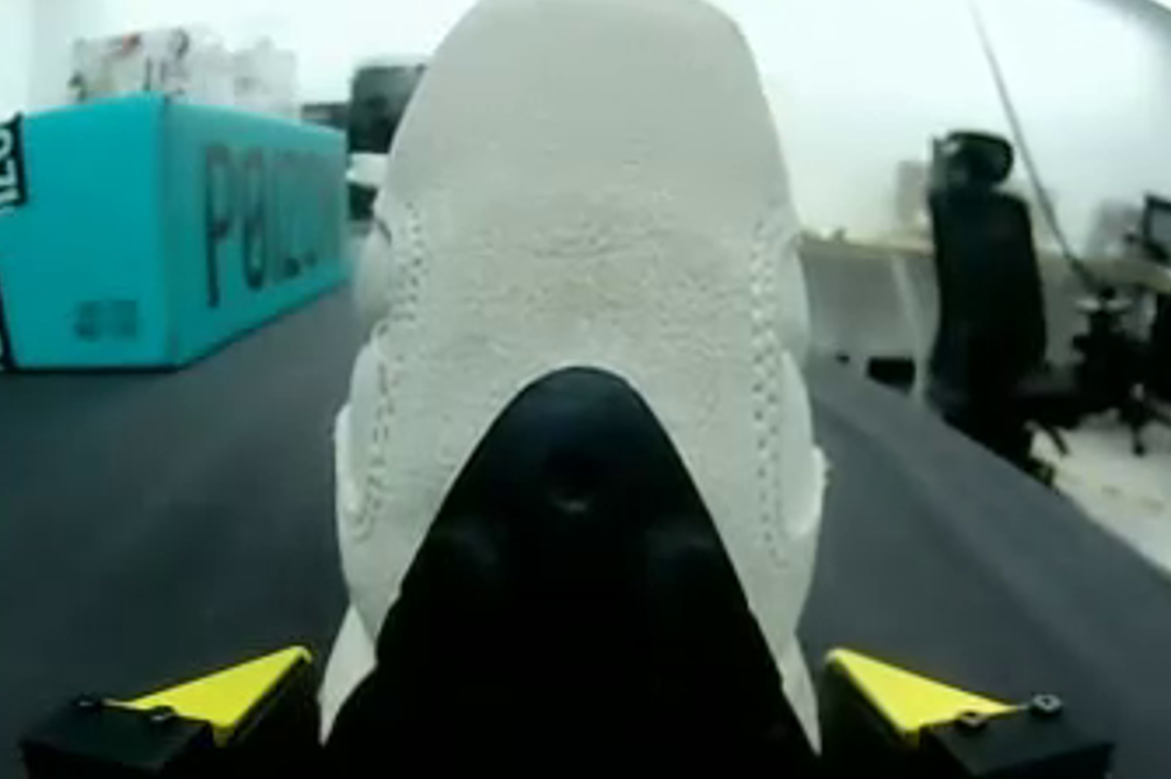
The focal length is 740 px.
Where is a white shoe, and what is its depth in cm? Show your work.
Location: (582, 207)
Endpoints: (366, 347), (803, 363)
Size in the image = sqrt((803 - 366)**2 + (363 - 347)**2) = 437 px
Actual size ~ 5.7 cm
Distance = focal length * actual size / size in the image = 740 * 5.7 / 437 = 9.7 cm
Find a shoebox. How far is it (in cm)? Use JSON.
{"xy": [138, 228], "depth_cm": 34.9}
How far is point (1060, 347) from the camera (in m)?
3.170
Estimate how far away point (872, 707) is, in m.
0.085
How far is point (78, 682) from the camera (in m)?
0.123
